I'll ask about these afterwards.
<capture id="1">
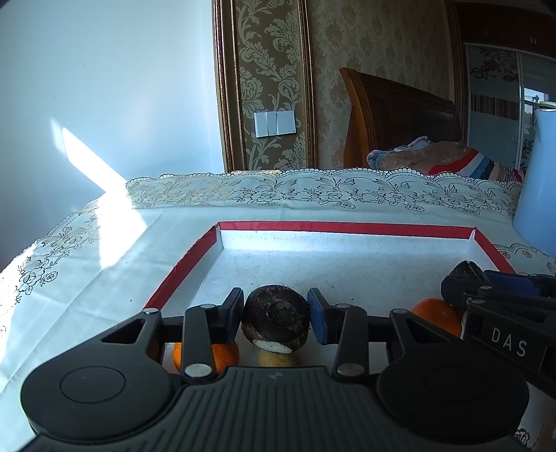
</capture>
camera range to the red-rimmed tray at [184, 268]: 232 mm
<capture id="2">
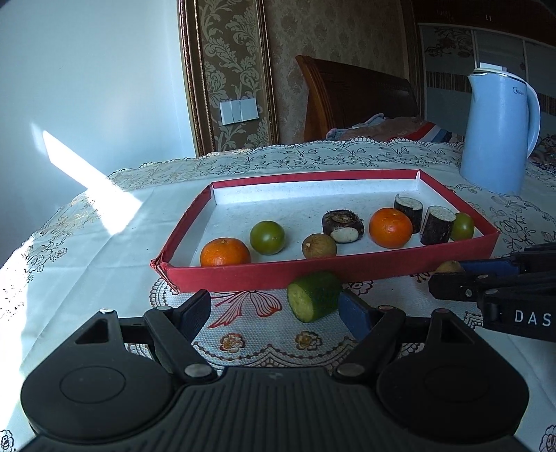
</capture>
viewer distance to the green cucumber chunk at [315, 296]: 168 mm
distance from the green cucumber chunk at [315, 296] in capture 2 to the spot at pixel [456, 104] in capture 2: 3827 mm
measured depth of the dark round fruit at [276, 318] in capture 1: 130 mm
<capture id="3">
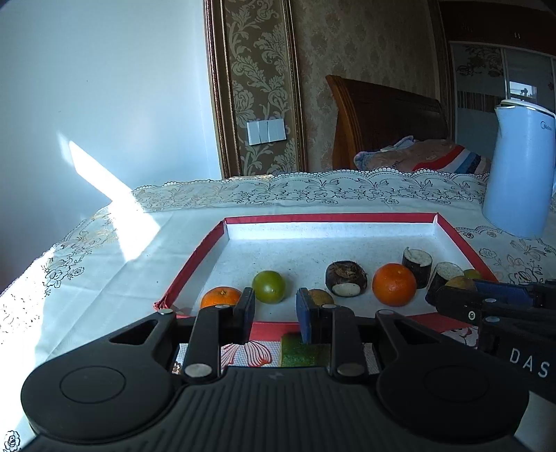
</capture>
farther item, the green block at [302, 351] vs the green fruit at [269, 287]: the green fruit
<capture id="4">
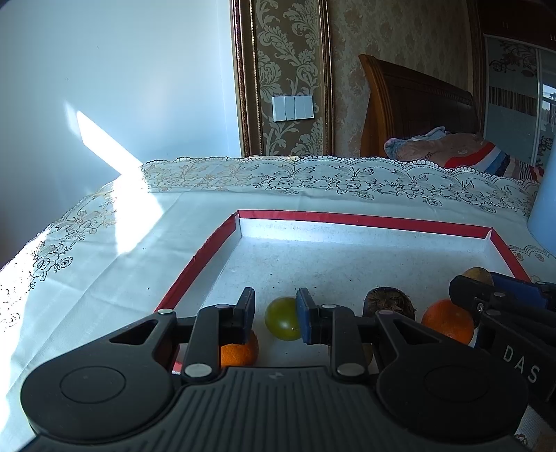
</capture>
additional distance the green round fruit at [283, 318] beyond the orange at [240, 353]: 27 mm
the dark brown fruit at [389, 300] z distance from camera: 176 mm
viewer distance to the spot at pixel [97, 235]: 333 mm
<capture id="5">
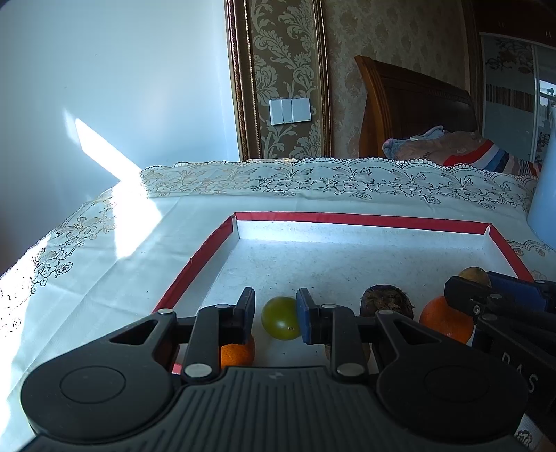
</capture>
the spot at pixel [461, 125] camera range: 1573 mm
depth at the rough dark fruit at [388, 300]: 173 mm
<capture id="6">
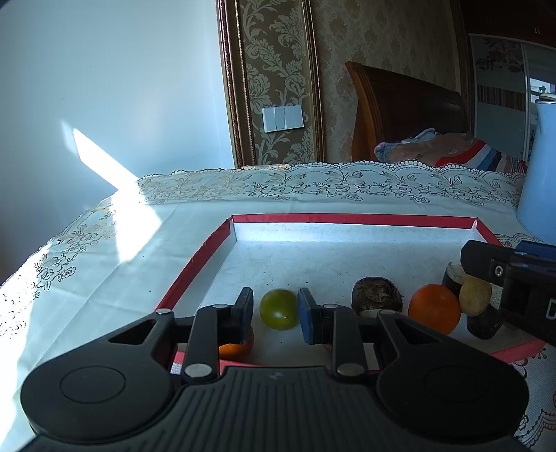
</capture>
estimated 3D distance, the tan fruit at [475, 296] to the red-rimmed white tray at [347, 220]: 173 mm
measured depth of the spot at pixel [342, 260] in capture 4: 261 mm
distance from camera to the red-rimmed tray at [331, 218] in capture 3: 351 mm
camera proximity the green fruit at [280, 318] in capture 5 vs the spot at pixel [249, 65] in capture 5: the green fruit at [280, 318] in capture 5
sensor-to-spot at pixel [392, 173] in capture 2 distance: 349 mm
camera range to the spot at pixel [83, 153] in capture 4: 620 mm
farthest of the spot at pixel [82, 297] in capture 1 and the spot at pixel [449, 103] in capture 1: the spot at pixel [449, 103] in capture 1
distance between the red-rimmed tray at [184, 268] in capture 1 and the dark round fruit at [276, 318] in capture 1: 133 mm
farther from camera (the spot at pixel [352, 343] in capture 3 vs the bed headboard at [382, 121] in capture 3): the bed headboard at [382, 121] in capture 3
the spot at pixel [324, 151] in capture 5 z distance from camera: 1026 mm
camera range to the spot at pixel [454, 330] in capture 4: 139 mm
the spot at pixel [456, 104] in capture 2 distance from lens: 2552 mm
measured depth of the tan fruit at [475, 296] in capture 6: 142 mm
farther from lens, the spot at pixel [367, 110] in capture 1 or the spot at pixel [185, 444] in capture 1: the spot at pixel [367, 110] in capture 1
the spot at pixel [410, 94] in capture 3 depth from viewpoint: 1607 mm
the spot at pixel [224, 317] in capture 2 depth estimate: 190 mm
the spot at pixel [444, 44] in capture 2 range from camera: 2221 mm
